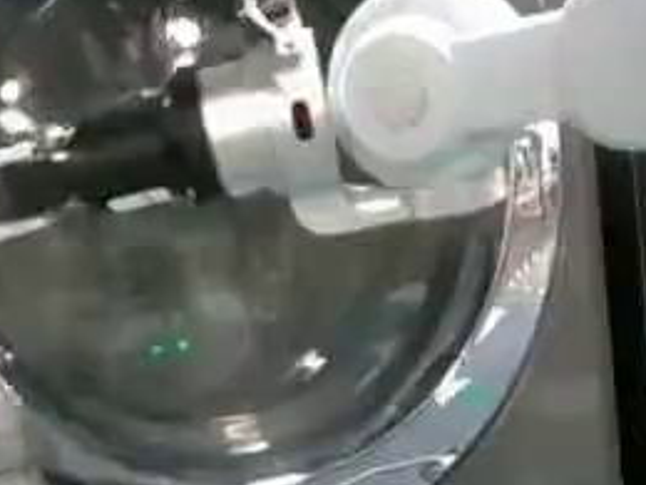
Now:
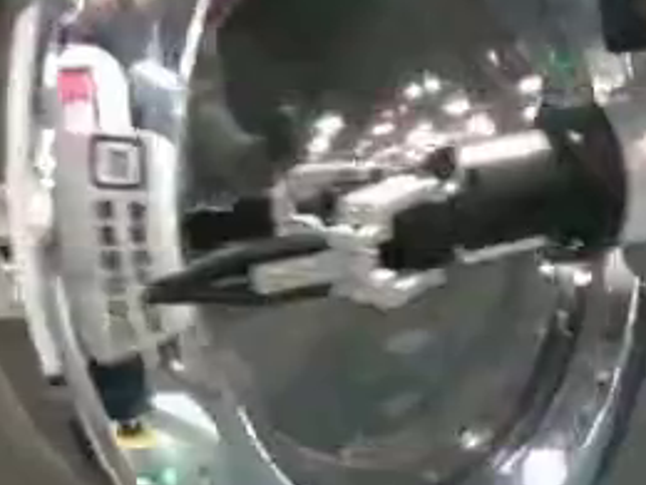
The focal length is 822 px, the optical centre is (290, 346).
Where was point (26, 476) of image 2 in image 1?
out of view
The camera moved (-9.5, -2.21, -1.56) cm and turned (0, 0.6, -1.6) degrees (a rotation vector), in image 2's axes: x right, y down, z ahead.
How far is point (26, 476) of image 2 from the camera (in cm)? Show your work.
Same point in image 1: out of view, so can't triangulate
Depth by eye ~ 56.7 cm
